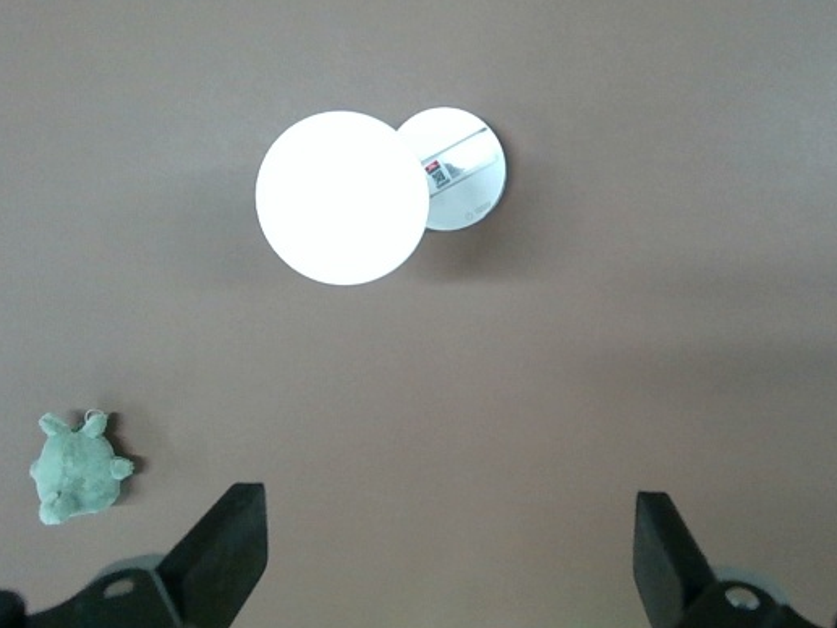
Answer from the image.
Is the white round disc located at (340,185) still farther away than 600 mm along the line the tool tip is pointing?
no
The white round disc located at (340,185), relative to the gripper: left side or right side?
left
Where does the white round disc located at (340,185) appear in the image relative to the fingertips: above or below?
above
